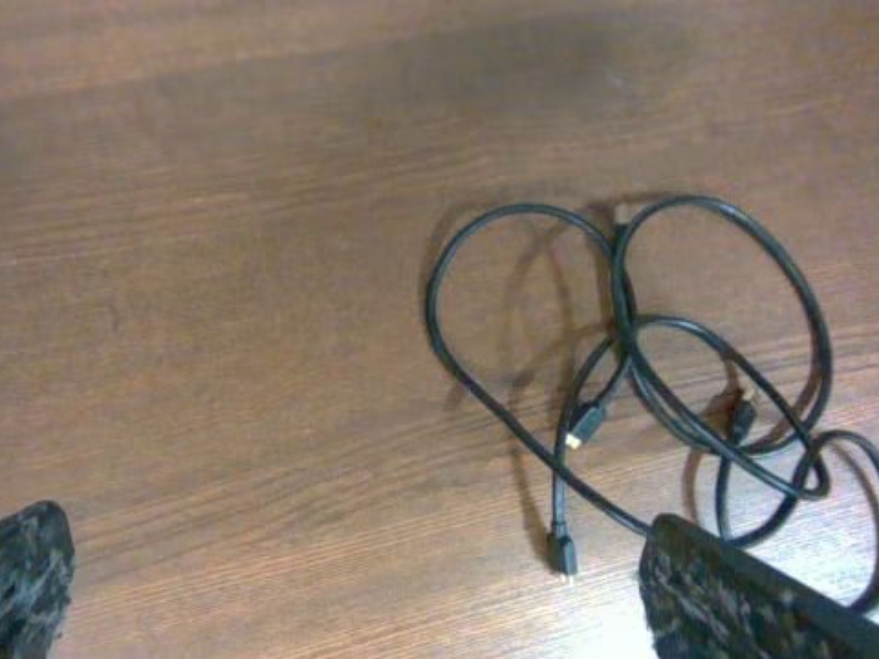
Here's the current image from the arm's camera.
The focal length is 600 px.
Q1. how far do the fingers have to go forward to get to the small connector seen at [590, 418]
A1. about 206 mm

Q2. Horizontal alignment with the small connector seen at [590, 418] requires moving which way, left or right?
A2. right

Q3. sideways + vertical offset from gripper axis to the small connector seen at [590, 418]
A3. 124 mm to the right, 118 mm down

